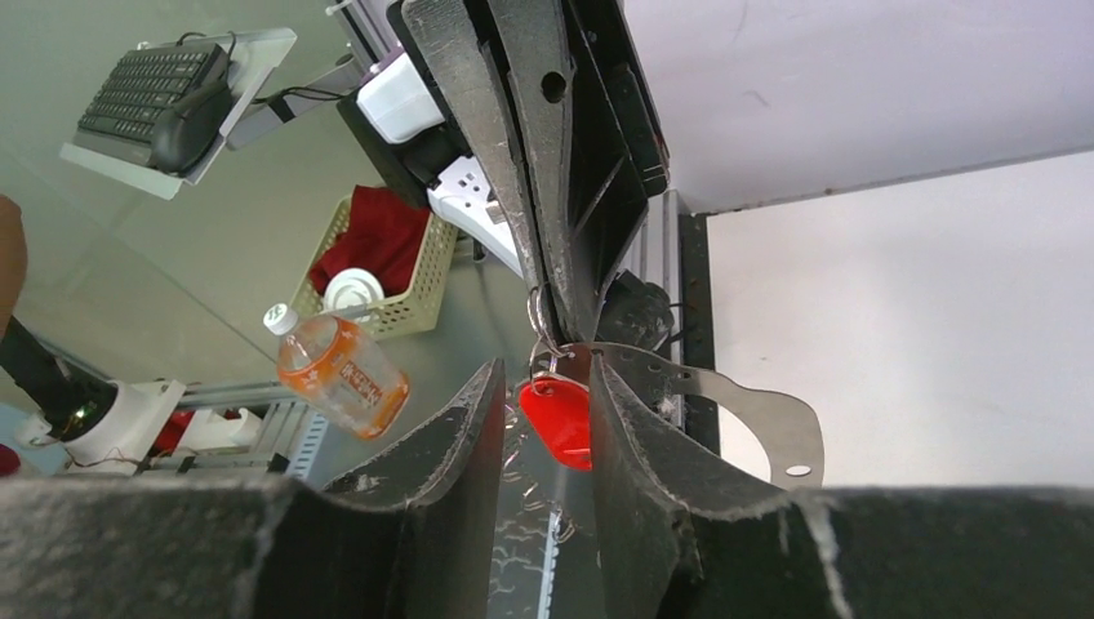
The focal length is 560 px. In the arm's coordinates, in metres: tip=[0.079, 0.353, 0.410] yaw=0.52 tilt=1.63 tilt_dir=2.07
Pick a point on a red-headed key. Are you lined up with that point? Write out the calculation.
Red-headed key: pixel (561, 419)
Where the gripper would land if lowered straight down: (570, 412)
Gap right in the image ≈ -0.004 m
Gap up in the image ≈ 0.002 m
Image right, in the arm's axes = (cos(yaw), sin(yaw)) = (cos(0.52), sin(0.52)) = (0.868, 0.497)
Image up, in the arm's axes = (-sin(yaw), cos(yaw)) = (-0.497, 0.868)
Move = gap right × image right + gap up × image up = -0.004 × (0.868, 0.497) + 0.002 × (-0.497, 0.868) = (-0.004, 0.000) m
Target = tip + move = (0.079, 0.353) + (-0.004, 0.000) = (0.075, 0.353) m
Length of the move = √((-0.004)² + 0.000²) = 0.004 m
Lined up (within 0.02 m)? 0.004 < 0.02, so yes
